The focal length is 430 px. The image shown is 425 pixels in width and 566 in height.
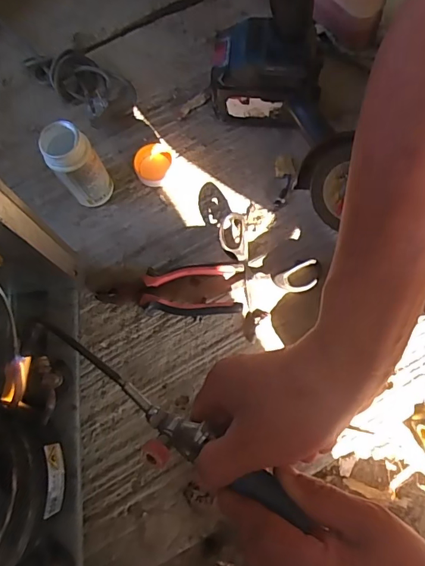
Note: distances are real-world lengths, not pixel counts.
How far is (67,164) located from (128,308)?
0.536 feet

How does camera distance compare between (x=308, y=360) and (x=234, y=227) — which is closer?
(x=308, y=360)

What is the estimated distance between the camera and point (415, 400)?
0.439m

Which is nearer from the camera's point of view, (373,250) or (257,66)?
(373,250)

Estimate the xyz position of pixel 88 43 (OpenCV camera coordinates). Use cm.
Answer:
(-16.8, -32.5, 58.3)

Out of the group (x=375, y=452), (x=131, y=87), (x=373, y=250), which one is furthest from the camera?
(x=131, y=87)

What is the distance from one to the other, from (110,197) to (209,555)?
1.332ft

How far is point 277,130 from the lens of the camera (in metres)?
0.533

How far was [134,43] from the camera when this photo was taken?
0.575 meters

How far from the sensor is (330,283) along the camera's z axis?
0.246 meters

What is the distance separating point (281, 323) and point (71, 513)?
27.9cm

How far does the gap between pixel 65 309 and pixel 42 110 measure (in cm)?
27.8

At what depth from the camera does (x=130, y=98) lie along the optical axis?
0.557m

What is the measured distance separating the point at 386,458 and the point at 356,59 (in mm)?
476

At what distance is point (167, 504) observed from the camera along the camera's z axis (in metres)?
0.427

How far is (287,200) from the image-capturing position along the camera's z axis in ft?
1.653

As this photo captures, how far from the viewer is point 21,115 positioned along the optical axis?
559 millimetres

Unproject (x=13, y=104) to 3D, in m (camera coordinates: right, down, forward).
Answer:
(-0.259, -0.234, 0.562)

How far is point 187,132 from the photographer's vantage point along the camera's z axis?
543mm

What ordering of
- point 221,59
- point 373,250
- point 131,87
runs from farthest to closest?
point 131,87 → point 221,59 → point 373,250

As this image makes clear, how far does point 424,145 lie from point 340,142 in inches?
7.88

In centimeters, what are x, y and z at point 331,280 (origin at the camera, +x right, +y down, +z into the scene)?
(6.8, -0.1, 24.5)

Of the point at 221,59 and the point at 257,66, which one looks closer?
the point at 257,66
